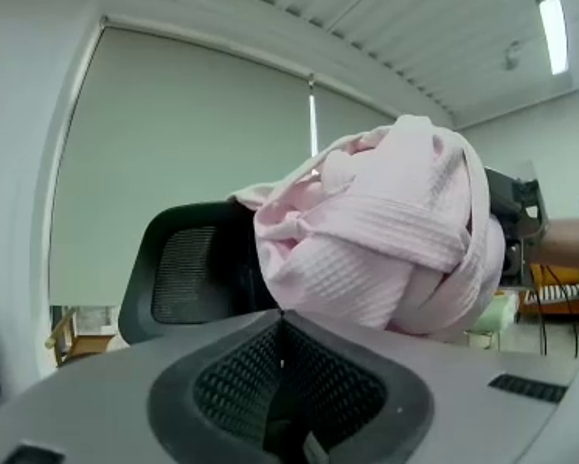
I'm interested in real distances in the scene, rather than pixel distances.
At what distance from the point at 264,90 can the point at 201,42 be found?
0.622m

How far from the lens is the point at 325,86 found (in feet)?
6.463

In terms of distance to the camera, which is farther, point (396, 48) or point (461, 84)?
point (461, 84)

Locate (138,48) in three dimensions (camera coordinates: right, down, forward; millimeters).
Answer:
(-1027, -1212, 1112)

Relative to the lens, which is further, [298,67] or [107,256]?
[298,67]

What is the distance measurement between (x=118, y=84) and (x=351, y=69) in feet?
6.432

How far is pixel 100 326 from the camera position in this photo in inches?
43.67

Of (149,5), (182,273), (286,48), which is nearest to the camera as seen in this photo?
(182,273)

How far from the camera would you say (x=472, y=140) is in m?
2.871

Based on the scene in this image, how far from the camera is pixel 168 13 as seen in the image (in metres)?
1.064

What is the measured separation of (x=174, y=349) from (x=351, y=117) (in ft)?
8.133

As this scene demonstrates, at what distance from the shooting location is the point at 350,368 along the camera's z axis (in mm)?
74

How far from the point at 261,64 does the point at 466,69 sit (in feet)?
7.794

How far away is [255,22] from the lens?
131.3 cm

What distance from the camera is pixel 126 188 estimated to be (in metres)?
1.157

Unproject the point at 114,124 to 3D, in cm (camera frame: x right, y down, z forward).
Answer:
(-104.6, -60.7, 108.8)

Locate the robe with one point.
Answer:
(381,238)

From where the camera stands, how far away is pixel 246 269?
0.301 m
